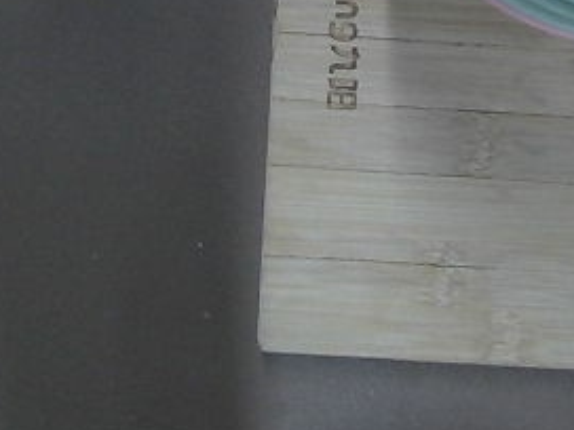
Guess how far the point at column 87, row 279 is from the lens.
Options: 35 centimeters | 101 centimeters | 71 centimeters | 50 centimeters
35 centimeters
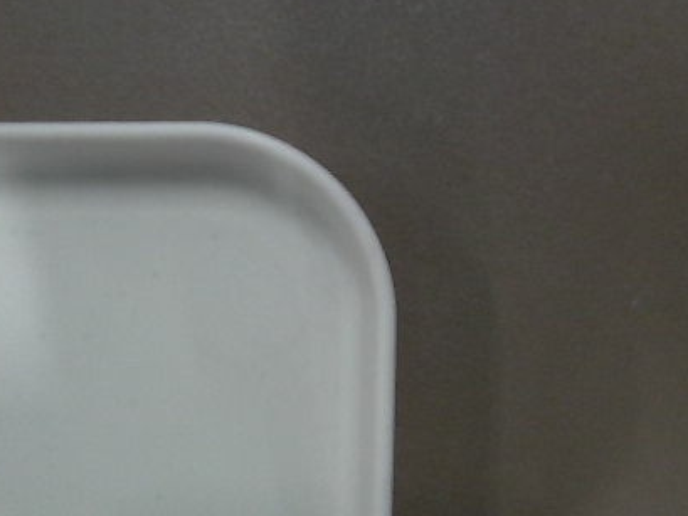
Guess how far the point at column 229, row 360 is from the lens.
Options: 46 centimeters | 15 centimeters | 26 centimeters
15 centimeters
